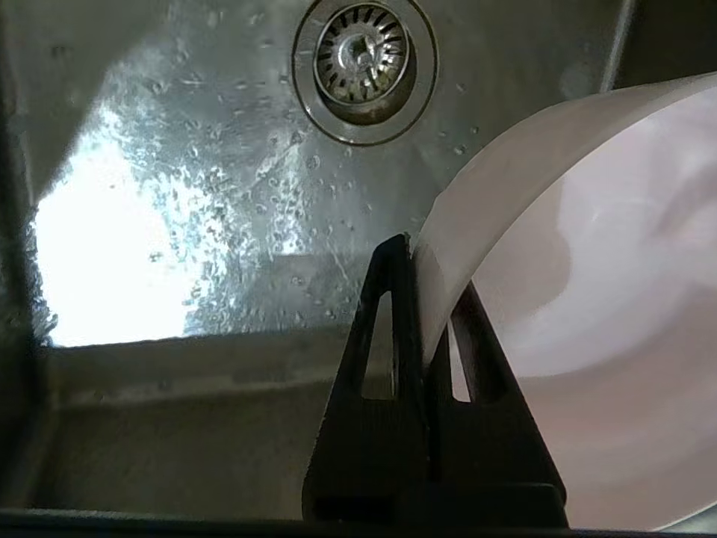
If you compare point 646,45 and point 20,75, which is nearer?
point 20,75

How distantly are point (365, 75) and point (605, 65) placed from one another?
22.8 centimetres

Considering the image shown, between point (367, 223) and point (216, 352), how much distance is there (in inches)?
6.64

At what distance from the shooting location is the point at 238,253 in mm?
390

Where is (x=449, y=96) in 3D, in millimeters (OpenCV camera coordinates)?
(77, -144, 406)

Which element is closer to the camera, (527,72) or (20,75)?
(20,75)

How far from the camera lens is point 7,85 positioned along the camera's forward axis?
0.980ft

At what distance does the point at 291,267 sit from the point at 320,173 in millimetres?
81

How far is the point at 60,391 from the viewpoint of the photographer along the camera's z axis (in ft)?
1.22

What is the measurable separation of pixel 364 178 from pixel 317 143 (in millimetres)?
50

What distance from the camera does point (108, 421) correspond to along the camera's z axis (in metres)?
0.37

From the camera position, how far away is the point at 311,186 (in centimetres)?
39.3

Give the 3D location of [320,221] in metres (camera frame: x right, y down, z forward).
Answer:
(-0.031, -0.040, 0.406)

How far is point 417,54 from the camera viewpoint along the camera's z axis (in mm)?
387

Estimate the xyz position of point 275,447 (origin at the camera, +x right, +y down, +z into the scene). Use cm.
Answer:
(-6.5, 13.9, 37.9)

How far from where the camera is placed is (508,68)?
1.355 feet

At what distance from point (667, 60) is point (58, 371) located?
0.55 metres

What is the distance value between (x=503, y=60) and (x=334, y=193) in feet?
0.59

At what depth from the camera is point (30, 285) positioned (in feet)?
1.11

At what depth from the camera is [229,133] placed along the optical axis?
14.13 inches
